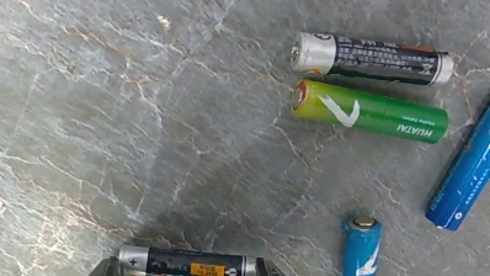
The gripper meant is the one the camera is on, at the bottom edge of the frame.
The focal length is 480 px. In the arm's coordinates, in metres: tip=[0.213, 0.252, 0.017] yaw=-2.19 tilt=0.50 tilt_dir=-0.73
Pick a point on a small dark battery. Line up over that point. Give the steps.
Small dark battery: at (140, 261)
Going straight down, the gripper lands at: (187, 269)
Gap right in the image ≈ -0.014 m
Gap up in the image ≈ 0.005 m
Image right, in the arm's axes = (cos(yaw), sin(yaw)) = (cos(-2.19), sin(-2.19)) = (-0.580, -0.814)
Image up, in the arm's axes = (-sin(yaw), cos(yaw)) = (0.814, -0.580)
Move = gap right * image right + gap up * image up = -0.014 * (-0.580, -0.814) + 0.005 * (0.814, -0.580) = (0.012, 0.008) m
New position = tip + move = (0.213, 0.252) + (0.012, 0.008) = (0.225, 0.260) m
Distance to move = sqrt(0.012^2 + 0.008^2) = 0.014 m
Lined up before the move (within 0.02 m)? 0.014 < 0.02, so yes
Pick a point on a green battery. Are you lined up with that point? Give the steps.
Green battery: at (318, 101)
Going straight down, the gripper lands at: (187, 269)
Gap right in the image ≈ 0.035 m
Gap up in the image ≈ 0.052 m
Image right, in the arm's axes = (cos(yaw), sin(yaw)) = (cos(-2.19), sin(-2.19)) = (-0.580, -0.814)
Image up, in the arm's axes = (-sin(yaw), cos(yaw)) = (0.814, -0.580)
Move = gap right * image right + gap up * image up = 0.035 * (-0.580, -0.814) + 0.052 * (0.814, -0.580) = (0.022, -0.059) m
New position = tip + move = (0.213, 0.252) + (0.022, -0.059) = (0.235, 0.193) m
Distance to move = sqrt(0.022^2 + (-0.059)^2) = 0.063 m
Lined up (within 0.02 m)? 0.063 >= 0.02, so no
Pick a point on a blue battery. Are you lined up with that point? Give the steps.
Blue battery: at (480, 157)
Going straight down, the gripper lands at: (187, 269)
Gap right in the image ≈ 0.085 m
Gap up in the image ≈ 0.035 m
Image right, in the arm's axes = (cos(yaw), sin(yaw)) = (cos(-2.19), sin(-2.19)) = (-0.580, -0.814)
Image up, in the arm's axes = (-sin(yaw), cos(yaw)) = (0.814, -0.580)
Move = gap right * image right + gap up * image up = 0.085 * (-0.580, -0.814) + 0.035 * (0.814, -0.580) = (-0.021, -0.089) m
New position = tip + move = (0.213, 0.252) + (-0.021, -0.089) = (0.192, 0.163) m
Distance to move = sqrt((-0.021)^2 + (-0.089)^2) = 0.091 m
Lined up (within 0.02 m)? 0.091 >= 0.02, so no
